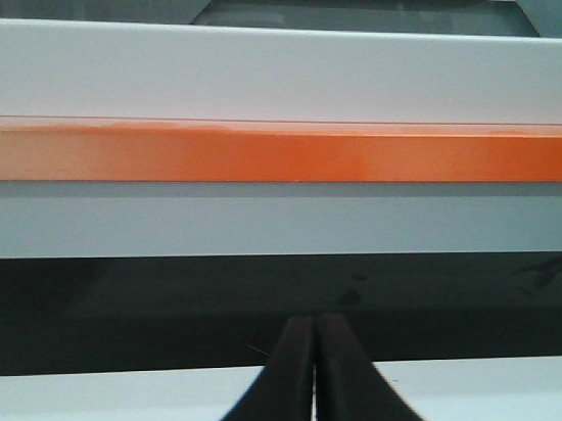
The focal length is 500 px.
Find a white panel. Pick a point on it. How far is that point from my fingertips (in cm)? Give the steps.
Where the fingertips would meet: at (317, 348), depth ≈ 12.0 cm
White panel: at (327, 72), depth ≈ 21.1 cm
Ahead = object depth − fingertip depth = 21.1 − 12.0 = 9.1 cm
Right of the fingertips ≈ 0.4 cm
Down from the fingertips ≈ -9.3 cm
Distance = √(ahead² + right² + down²) = √(9.1² + 0.4² + (-9.3)²) = 13.0 cm
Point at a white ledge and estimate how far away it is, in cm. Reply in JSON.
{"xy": [102, 418], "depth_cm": 22.7}
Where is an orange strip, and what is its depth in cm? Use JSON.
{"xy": [327, 154], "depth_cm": 20.1}
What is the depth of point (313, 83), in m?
0.212
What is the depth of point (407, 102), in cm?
22.0
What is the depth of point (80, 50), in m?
0.198
